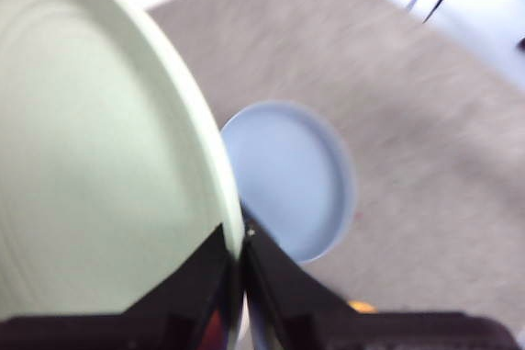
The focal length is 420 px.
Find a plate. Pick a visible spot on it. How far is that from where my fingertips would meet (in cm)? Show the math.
Where the fingertips would meet: at (237, 233), depth: about 13.3 cm
Plate: at (291, 164), depth: about 50.1 cm
Forward = object depth - fingertip depth = 50.1 - 13.3 = 36.8 cm
Right of the fingertips: about 6.4 cm
Down from the fingertips: about -0.8 cm
Straight-line distance = sqrt(forward^2 + right^2 + down^2) = sqrt(36.8^2 + 6.4^2 + (-0.8)^2) = 37.4 cm
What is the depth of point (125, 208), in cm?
16.3
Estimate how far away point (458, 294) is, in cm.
56.5
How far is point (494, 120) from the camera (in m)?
0.748
